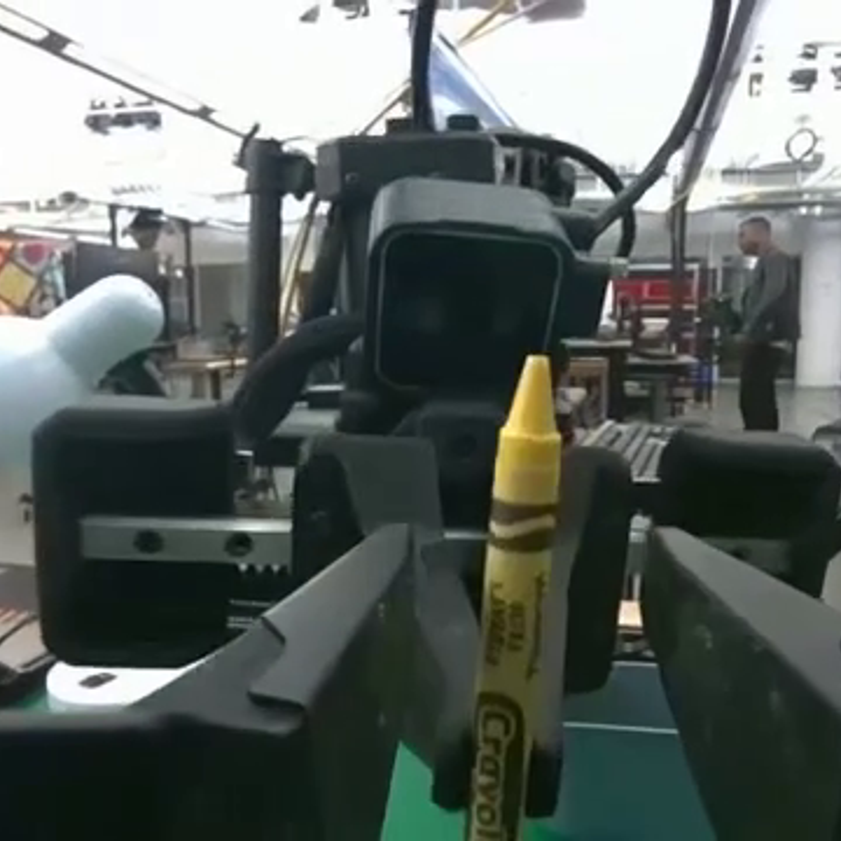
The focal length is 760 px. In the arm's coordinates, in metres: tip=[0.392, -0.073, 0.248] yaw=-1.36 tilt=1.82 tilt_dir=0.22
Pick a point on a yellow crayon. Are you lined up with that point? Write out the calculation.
Yellow crayon: at (529, 463)
Spot straight below the gripper: (526, 725)
Offset right in the image ≈ -0.003 m
Offset up in the image ≈ -0.008 m (measured in the arm's xy plane; from this camera angle, the point appears above the landing spot)
Image right, in the arm's axes = (cos(yaw), sin(yaw)) = (cos(-1.36), sin(-1.36)) = (0.209, -0.978)
Image up, in the arm's axes = (-sin(yaw), cos(yaw)) = (0.978, 0.209)
Move = offset right × image right + offset up × image up = -0.003 × (0.209, -0.978) + (-0.008) × (0.978, 0.209) = (-0.008, 0.001) m
Goal = tip + move = (0.392, -0.073) + (-0.008, 0.001) = (0.384, -0.072) m
Length of the move = √((-0.008)² + 0.001²) = 0.008 m
Lined up (within 0.02 m)? 0.008 < 0.02, so yes
